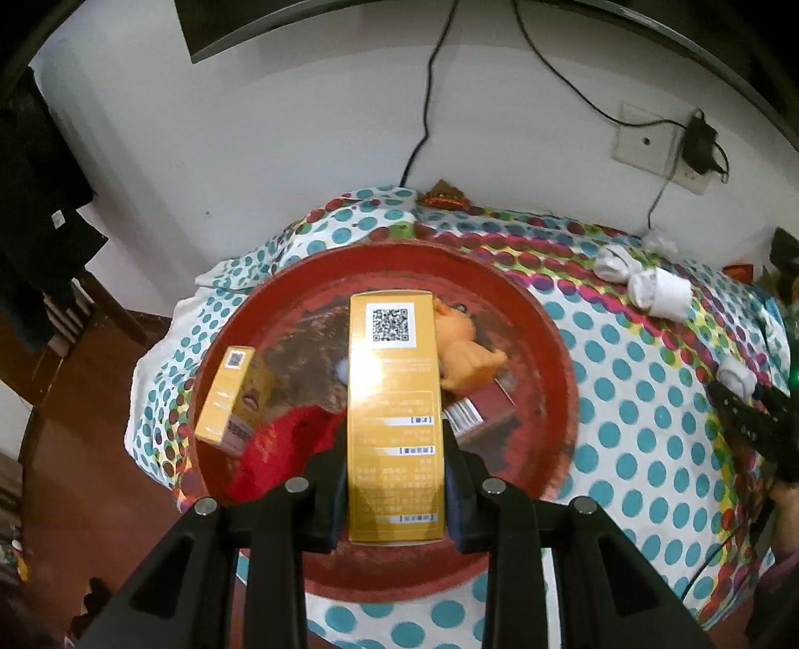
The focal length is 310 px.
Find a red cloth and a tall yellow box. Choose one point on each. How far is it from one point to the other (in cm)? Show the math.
Red cloth: at (278, 449), depth ≈ 18.8 cm
Tall yellow box: at (395, 452), depth ≈ 8.9 cm
Difference in the image plane ≈ 8.7 cm
Depth difference = 18.8 − 8.9 = 9.9 cm
Distance = √(difference in the image plane² + depth difference²) = √(8.7² + 9.9²) = 13.2 cm
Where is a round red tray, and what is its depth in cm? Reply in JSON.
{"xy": [295, 318], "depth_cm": 31.6}
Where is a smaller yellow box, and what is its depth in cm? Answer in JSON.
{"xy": [237, 400], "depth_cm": 21.4}
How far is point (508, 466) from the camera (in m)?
0.209
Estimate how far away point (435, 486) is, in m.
0.085
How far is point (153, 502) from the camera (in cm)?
77.7
